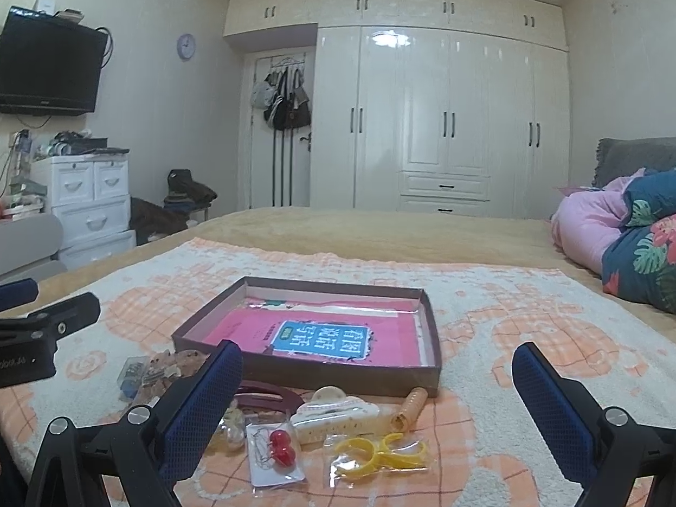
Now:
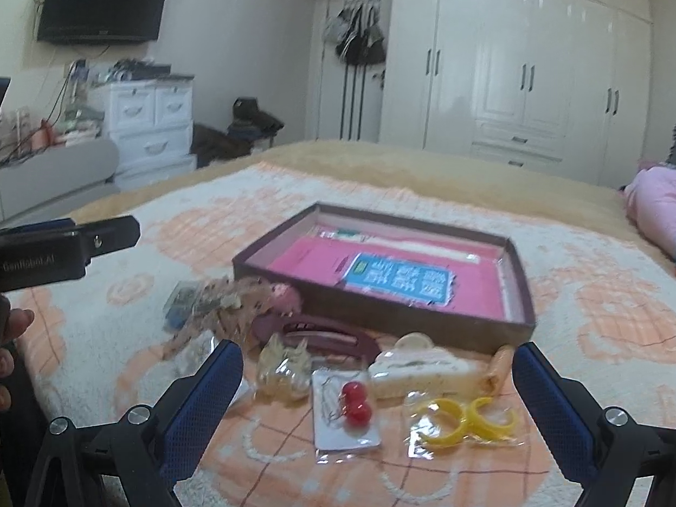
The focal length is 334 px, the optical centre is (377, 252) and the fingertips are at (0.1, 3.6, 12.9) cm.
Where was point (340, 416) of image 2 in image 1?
[269, 458]
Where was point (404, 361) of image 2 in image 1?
[321, 410]
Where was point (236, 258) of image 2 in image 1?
[175, 334]
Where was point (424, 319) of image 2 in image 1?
[342, 373]
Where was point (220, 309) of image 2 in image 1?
[165, 379]
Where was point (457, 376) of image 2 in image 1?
[369, 418]
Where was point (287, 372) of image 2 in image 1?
[224, 428]
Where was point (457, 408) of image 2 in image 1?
[369, 444]
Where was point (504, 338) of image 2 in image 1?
[413, 382]
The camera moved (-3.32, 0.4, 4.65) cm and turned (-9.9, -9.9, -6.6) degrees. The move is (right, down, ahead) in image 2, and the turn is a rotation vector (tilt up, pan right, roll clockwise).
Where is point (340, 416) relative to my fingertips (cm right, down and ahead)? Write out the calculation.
In image 1: (269, 458)
Lens distortion: too large to triangulate
Depth by eye ≈ 19.4 cm
Right of the camera ≈ -2.3 cm
Down from the camera ≈ 10.4 cm
Offset = (right, down, depth) − fingertips = (-2.3, 10.4, 19.4) − (0.1, 3.6, 12.9) = (-2.4, 6.8, 6.5) cm
Between the fingers? no
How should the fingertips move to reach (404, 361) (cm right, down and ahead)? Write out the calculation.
In image 1: (321, 410)
Lens distortion: too large to triangulate
Depth by eye ≈ 23.3 cm
Right of the camera ≈ 1.9 cm
Down from the camera ≈ 7.9 cm
Offset = (right, down, depth) − fingertips = (1.9, 7.9, 23.3) − (0.1, 3.6, 12.9) = (1.8, 4.3, 10.4) cm
Between the fingers? no
